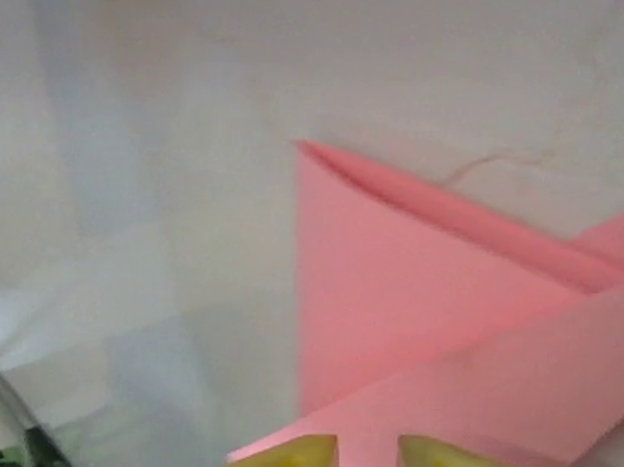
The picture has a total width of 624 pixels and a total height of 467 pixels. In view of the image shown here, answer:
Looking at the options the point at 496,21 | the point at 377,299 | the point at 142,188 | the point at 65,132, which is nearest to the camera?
the point at 496,21

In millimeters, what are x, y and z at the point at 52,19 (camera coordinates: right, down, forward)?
(-99, -82, 262)

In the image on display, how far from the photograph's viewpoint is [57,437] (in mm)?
497

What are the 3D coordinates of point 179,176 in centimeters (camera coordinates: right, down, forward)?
(-3.9, -1.7, 20.3)

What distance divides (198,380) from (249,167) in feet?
0.32

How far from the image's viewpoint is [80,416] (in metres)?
0.41

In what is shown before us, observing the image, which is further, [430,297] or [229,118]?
[229,118]

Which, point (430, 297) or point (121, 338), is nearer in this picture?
point (430, 297)

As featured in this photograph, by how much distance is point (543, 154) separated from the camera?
0.316ft

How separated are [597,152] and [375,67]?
4.6cm

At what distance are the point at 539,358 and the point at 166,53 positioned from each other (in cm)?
13.4

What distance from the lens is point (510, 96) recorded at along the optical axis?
0.10 m

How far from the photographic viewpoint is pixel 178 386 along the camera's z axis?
25.3 centimetres

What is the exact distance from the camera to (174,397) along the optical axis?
0.26 metres

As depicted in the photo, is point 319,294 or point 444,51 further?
point 319,294

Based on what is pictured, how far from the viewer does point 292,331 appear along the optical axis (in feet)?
0.56

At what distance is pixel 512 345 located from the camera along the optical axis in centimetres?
10.9

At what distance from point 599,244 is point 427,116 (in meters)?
0.04

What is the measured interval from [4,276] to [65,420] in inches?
4.74

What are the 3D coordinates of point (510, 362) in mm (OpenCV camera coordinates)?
(33, 22, 111)

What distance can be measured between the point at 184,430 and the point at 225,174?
0.12m

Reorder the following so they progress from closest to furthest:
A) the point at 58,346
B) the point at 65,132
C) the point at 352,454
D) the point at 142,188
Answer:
the point at 352,454
the point at 142,188
the point at 65,132
the point at 58,346

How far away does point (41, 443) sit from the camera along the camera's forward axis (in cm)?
53.4
